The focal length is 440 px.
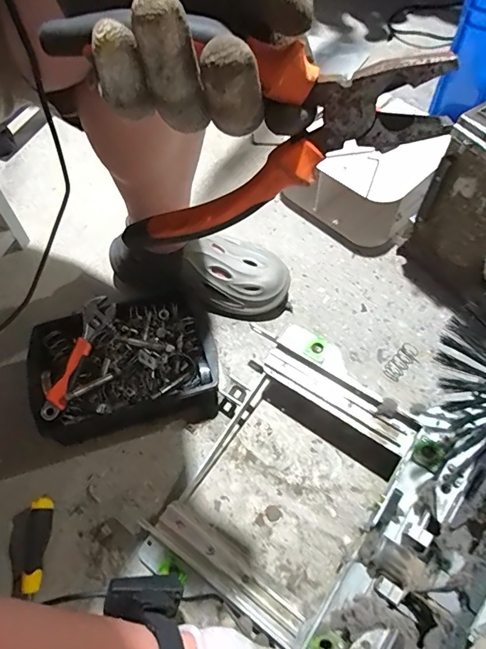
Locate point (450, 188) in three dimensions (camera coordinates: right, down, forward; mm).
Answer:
(293, -192, 616)

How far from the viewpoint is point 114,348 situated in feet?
2.061

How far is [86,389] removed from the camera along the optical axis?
22.72 inches

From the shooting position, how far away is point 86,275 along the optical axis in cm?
75.8

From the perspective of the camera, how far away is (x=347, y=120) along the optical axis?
0.536ft

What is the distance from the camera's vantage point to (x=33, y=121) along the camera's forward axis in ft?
3.074

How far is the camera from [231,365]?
26.59 inches

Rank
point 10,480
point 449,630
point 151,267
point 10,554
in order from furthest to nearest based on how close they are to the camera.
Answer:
point 151,267 > point 10,480 > point 10,554 > point 449,630

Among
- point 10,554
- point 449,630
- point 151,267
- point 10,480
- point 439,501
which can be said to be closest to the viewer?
point 449,630

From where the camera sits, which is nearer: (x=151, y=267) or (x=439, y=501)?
(x=439, y=501)

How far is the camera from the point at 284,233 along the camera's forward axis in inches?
31.58

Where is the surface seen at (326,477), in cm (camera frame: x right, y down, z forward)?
(11.3, 20.5, 58.9)

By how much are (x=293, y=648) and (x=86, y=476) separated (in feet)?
1.076

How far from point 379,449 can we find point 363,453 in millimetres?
22

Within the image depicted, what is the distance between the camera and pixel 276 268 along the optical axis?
27.21 inches

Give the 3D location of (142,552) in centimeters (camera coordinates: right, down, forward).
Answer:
(-12.4, 28.1, 53.9)

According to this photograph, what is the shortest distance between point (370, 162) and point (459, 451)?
48.3cm

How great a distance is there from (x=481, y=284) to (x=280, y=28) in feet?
2.070

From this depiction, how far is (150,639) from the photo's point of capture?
360mm

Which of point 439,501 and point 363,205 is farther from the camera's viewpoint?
point 363,205

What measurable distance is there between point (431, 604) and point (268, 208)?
25.48 inches

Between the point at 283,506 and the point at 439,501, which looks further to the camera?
the point at 283,506

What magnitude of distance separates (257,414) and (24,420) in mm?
345
